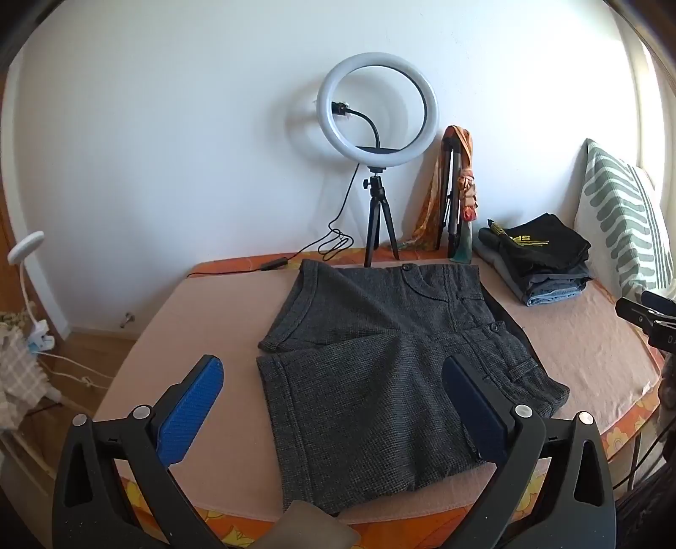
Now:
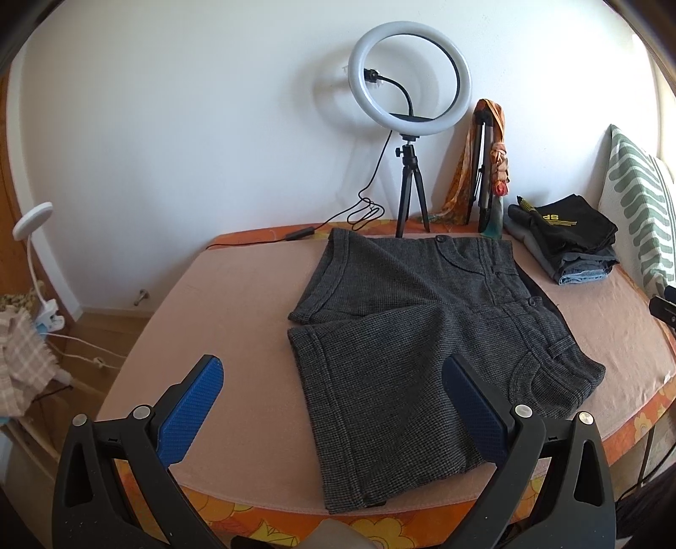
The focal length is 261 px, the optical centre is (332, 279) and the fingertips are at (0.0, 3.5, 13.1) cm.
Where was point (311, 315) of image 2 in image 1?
[278, 344]
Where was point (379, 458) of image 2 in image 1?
[333, 474]
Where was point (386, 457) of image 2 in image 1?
[338, 474]
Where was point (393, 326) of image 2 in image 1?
[351, 355]
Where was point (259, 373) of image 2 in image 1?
[231, 396]
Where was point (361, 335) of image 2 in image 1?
[321, 364]
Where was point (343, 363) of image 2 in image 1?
[304, 389]
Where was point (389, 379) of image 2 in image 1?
[345, 403]
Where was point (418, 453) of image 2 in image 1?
[365, 471]
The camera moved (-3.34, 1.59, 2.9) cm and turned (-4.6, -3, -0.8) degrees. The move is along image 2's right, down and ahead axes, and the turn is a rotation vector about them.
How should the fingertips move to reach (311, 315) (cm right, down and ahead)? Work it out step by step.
Same point in image 1: (278, 344)
Lens distortion: too large to triangulate
Estimated depth ≈ 35.8 cm
Right of the camera = (x - centre x) * depth / focal length = (311 - 332) * 35.8 / 261 = -2.9 cm
Down from the camera = (y - centre y) * depth / focal length = (315 - 279) * 35.8 / 261 = 4.9 cm
Offset = (right, down, depth) - fingertips = (-2.9, 4.9, 35.8) - (0.0, 3.5, 13.1) = (-2.9, 1.4, 22.7) cm
Between the fingers? no
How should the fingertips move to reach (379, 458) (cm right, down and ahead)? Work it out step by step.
Same point in image 1: (333, 474)
Lens distortion: too large to triangulate
Estimated depth ≈ 19.4 cm
Right of the camera ≈ 4.3 cm
Down from the camera ≈ 16.3 cm
Offset = (right, down, depth) - fingertips = (4.3, 16.3, 19.4) - (0.0, 3.5, 13.1) = (4.3, 12.8, 6.3) cm
Between the fingers? no
